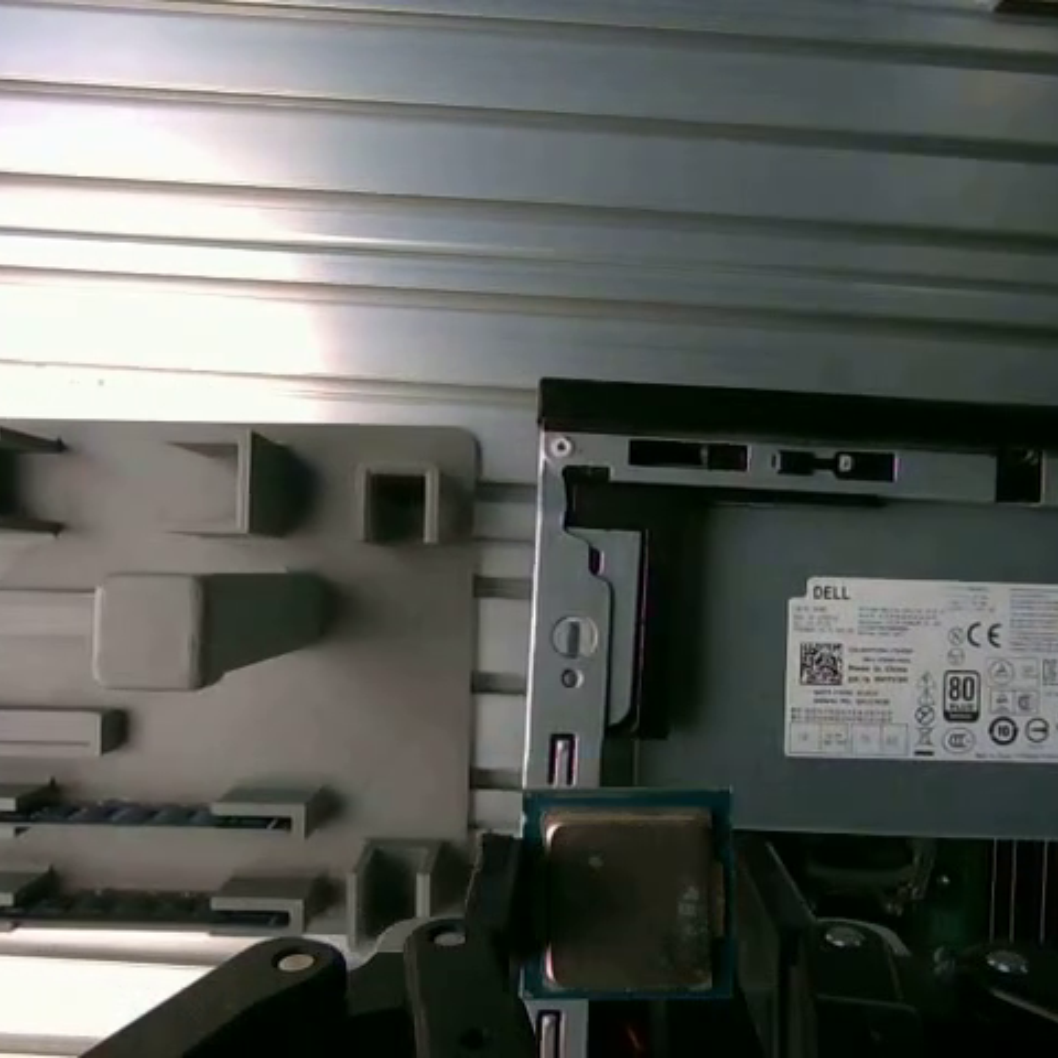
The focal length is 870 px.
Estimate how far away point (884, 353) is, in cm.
36.9
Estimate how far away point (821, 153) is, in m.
0.37
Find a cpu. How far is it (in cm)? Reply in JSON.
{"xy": [627, 893], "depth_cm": 15.3}
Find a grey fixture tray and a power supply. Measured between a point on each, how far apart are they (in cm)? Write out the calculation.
Grey fixture tray: pixel (199, 664), depth ~ 21.8 cm
Power supply: pixel (924, 664), depth ~ 20.6 cm
Gap in the image plane ~ 17.7 cm
Depth gap = 21.8 - 20.6 = 1.2 cm
Total distance = sqrt(gap in the image plane**2 + depth gap**2) = sqrt(17.7**2 + 1.2**2) = 17.7 cm
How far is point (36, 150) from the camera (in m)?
0.37
